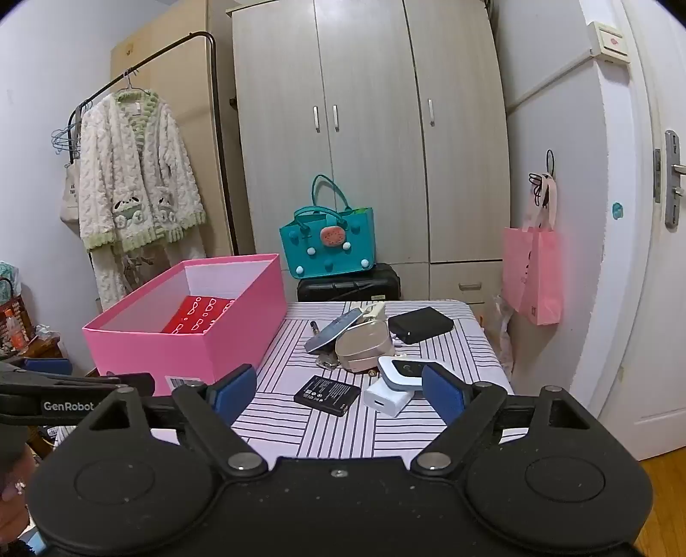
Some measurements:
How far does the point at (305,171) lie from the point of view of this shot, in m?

Around 1.172 m.

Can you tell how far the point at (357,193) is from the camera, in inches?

About 46.6 in.

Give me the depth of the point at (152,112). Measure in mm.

Around 1011 mm.

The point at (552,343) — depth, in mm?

About 808 mm.

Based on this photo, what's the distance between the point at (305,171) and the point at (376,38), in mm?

approx 625 mm

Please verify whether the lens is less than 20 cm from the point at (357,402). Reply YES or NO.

NO

